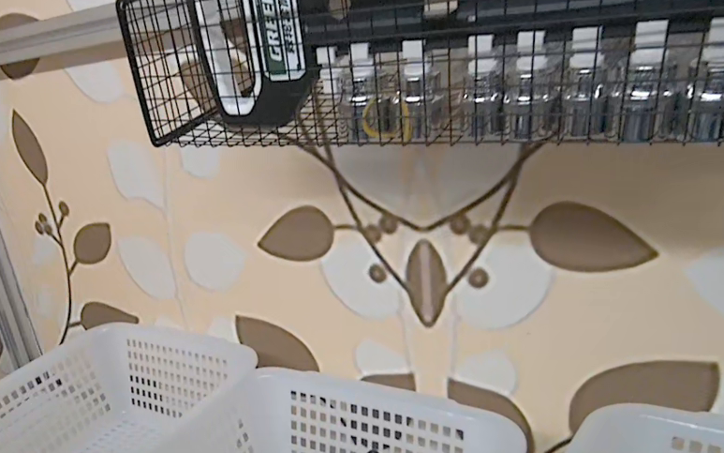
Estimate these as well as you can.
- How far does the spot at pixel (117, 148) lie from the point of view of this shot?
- 66.1 centimetres
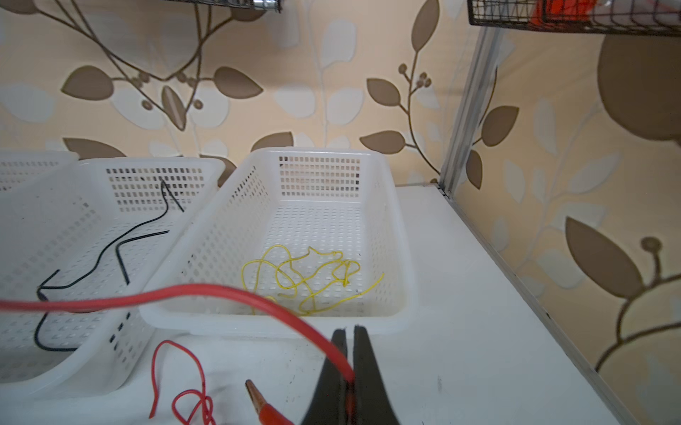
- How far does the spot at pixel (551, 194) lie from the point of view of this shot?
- 37.6 centimetres
